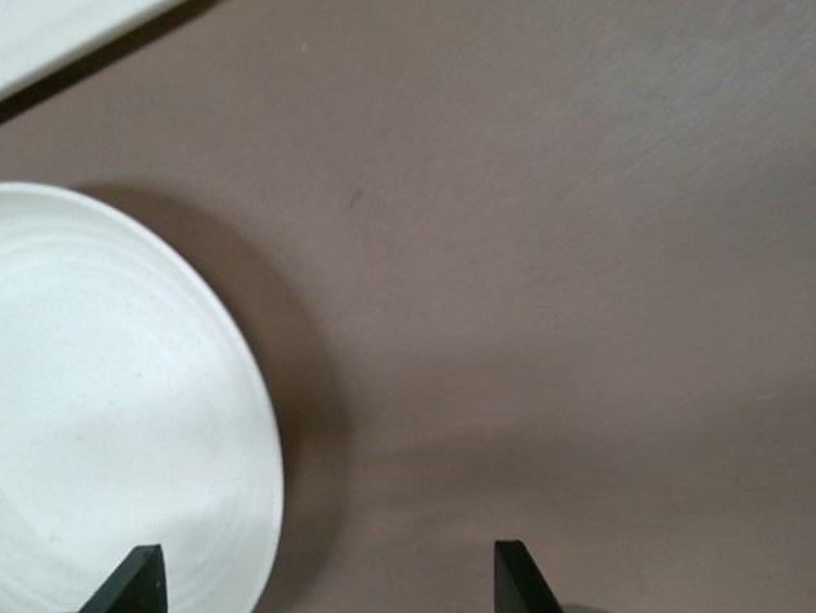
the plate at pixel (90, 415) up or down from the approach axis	up
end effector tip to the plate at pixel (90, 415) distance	12.5 cm
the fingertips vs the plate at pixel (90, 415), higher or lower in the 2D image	lower
